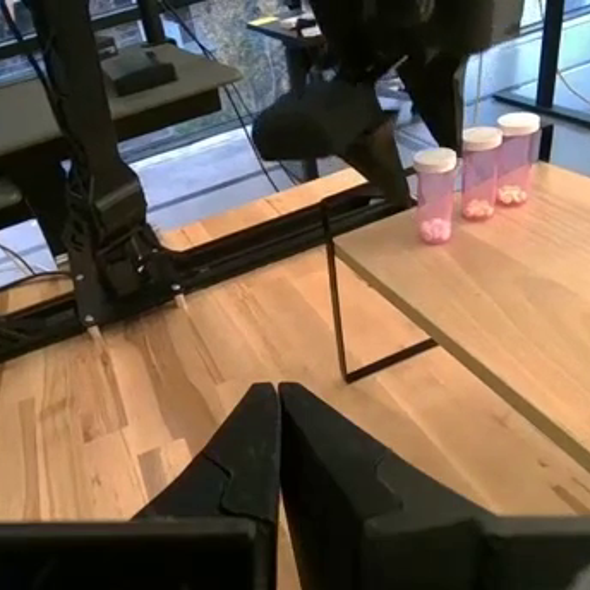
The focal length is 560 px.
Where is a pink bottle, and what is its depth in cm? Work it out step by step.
Pixel: (434, 162)
Endpoints: (434, 150), (434, 244)
Span in the image = 244 − 150 = 94 px
Actual span ≈ 6.4 cm
Depth = focal length × actual span / span in the image = 560 × 6.4 / 94 = 38.1 cm
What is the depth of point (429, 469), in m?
0.413
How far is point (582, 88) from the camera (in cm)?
302.2
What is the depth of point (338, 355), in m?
0.493
